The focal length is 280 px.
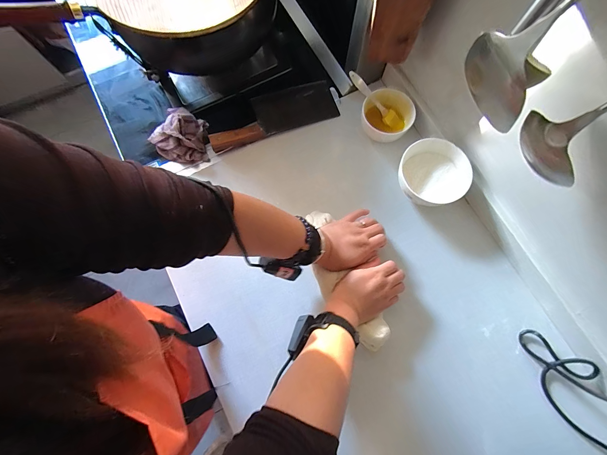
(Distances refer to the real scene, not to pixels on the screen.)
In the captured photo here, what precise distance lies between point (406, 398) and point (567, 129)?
0.468 m

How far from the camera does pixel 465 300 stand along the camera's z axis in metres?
0.546

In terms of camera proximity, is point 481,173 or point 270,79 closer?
point 481,173

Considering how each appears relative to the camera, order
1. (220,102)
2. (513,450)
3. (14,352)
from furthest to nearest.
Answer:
1. (220,102)
2. (513,450)
3. (14,352)

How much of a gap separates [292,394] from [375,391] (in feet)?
0.855

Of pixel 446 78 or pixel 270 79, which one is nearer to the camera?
pixel 446 78

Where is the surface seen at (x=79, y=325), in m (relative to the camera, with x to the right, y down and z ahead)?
(-0.131, 0.058, 0.167)

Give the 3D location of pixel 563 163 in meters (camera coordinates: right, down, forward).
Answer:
(0.279, -0.068, 0.306)

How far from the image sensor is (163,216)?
253 millimetres

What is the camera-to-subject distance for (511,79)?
0.273m

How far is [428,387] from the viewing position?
0.509 metres

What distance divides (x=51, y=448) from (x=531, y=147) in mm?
494

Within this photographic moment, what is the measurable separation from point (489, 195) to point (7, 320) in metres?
0.655

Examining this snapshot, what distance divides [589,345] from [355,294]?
429 mm

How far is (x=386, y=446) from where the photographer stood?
0.490m

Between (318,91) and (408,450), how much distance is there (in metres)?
0.719

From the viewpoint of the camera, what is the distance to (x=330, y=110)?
24.71 inches

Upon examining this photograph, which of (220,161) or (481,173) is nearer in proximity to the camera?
(481,173)

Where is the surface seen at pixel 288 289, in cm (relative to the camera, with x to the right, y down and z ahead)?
(-2.8, 11.9, 54.3)

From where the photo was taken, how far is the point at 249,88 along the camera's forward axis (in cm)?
64.9

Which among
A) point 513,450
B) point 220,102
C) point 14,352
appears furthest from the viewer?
point 220,102

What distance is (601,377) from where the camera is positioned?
48.8cm

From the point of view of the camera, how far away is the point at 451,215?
1.884 ft
